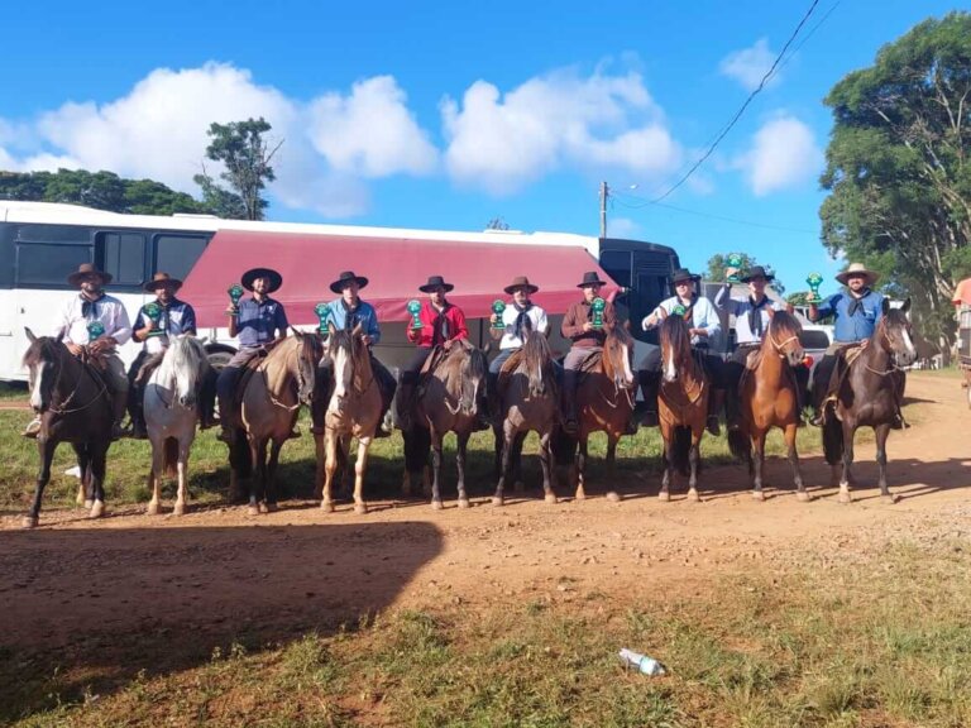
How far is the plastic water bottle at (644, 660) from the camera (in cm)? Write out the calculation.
Opposite edges: (618, 652), (664, 673)
Physical size ≈ 28.3 cm
Size in pixels = sqrt((664 - 618)^2 + (673 - 652)^2) = 51 px
Focal length ≈ 690 px
Depth = focal length * physical size / size in pixels = 690 * 28.3 / 51 = 382.9 cm
